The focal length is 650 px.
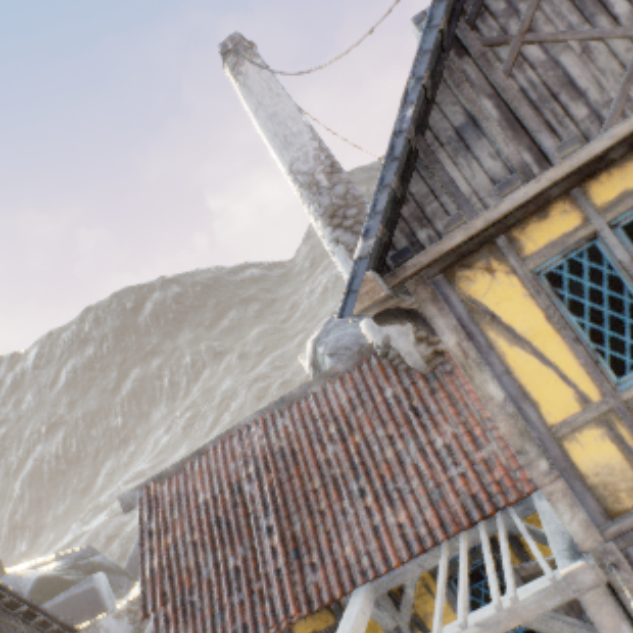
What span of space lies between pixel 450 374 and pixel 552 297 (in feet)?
15.0

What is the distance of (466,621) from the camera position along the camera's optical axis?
6.46m

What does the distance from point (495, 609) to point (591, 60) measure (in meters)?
5.09

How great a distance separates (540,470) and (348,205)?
645cm

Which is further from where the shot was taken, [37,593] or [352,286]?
[37,593]

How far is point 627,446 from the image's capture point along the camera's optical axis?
6114 millimetres

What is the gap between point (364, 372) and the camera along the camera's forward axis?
1165 cm

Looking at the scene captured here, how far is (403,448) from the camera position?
10368 mm

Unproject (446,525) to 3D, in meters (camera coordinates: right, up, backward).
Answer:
(1.73, -2.83, -9.20)

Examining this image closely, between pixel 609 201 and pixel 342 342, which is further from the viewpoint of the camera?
pixel 342 342

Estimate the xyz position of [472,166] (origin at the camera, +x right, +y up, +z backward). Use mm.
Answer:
(1439, 1417, -6164)

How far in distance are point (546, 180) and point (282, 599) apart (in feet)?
23.0

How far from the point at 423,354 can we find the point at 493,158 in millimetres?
5266

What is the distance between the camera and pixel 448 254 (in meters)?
6.37

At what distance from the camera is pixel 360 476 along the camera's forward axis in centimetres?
1058

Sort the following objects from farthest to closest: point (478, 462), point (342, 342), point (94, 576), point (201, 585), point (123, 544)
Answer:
point (123, 544), point (94, 576), point (342, 342), point (201, 585), point (478, 462)

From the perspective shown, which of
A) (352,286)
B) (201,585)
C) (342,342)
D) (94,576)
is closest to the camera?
(352,286)

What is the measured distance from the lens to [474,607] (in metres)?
9.43

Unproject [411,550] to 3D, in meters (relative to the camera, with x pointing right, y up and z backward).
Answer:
(1.27, -3.19, -9.25)

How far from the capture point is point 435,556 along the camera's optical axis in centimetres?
923

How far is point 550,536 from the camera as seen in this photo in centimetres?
714

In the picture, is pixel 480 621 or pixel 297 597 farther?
pixel 297 597

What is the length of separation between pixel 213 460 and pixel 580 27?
9.20 m
